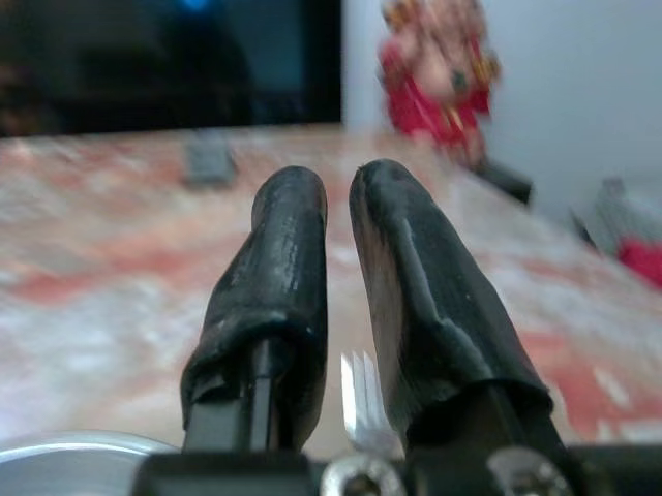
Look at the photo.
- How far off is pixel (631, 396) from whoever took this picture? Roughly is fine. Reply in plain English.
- I'd estimate 0.23 m.
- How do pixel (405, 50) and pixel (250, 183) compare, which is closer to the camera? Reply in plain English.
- It's pixel (250, 183).
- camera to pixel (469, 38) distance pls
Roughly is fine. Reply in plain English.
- Roughly 1.07 m from the viewpoint.
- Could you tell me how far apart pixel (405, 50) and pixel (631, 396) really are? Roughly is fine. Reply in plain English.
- I'd say 0.96 m.
